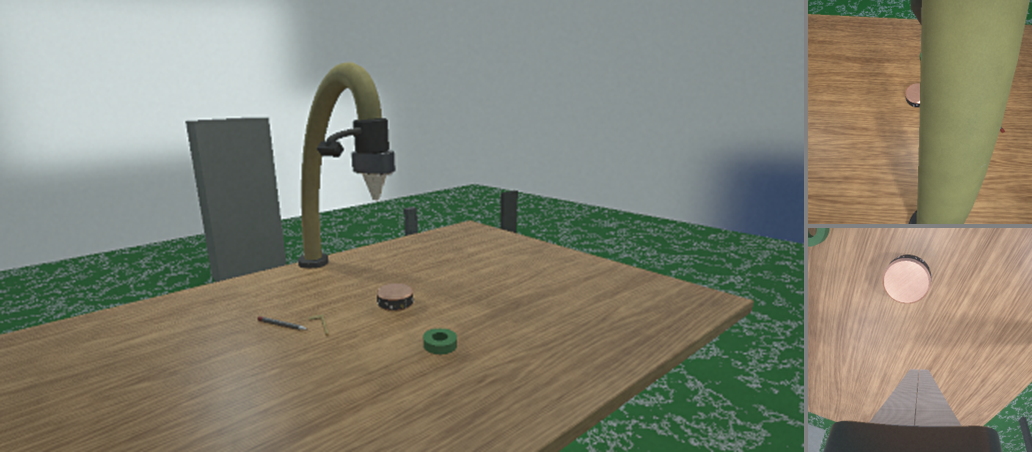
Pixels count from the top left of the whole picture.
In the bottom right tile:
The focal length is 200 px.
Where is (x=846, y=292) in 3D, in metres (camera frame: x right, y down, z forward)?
(-0.150, -0.097, 0.389)

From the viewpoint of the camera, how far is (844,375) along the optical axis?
537 mm

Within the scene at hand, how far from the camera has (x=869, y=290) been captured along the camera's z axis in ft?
1.262

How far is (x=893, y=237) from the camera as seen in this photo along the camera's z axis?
321 mm

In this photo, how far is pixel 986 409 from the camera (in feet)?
1.956

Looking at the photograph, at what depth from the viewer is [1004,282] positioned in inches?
13.99

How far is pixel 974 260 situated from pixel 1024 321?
17.8cm

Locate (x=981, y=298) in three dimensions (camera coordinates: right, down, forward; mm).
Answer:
(121, -82, 380)

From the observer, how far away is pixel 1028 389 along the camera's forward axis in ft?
6.173

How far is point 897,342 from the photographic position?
0.457 m

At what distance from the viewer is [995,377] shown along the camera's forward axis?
0.508 m

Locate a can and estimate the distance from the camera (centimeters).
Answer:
(907,279), 33.3 centimeters
